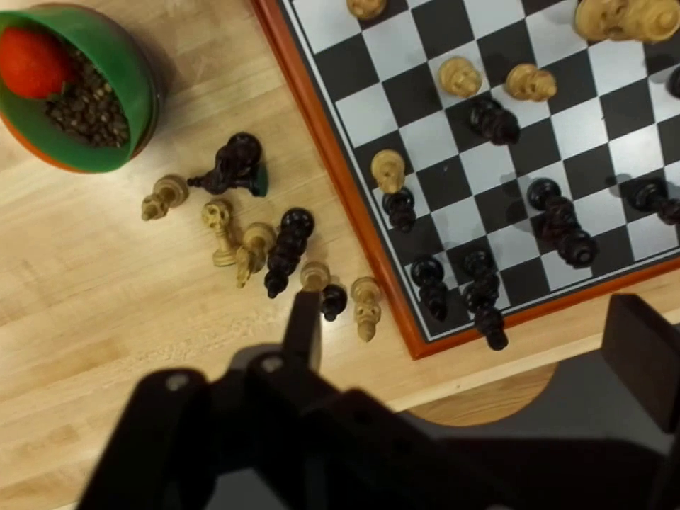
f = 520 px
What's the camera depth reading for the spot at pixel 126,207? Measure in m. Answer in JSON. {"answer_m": 0.477}
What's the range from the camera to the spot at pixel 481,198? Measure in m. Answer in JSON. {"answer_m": 0.447}
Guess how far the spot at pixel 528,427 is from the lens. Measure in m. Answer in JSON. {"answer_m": 1.801}
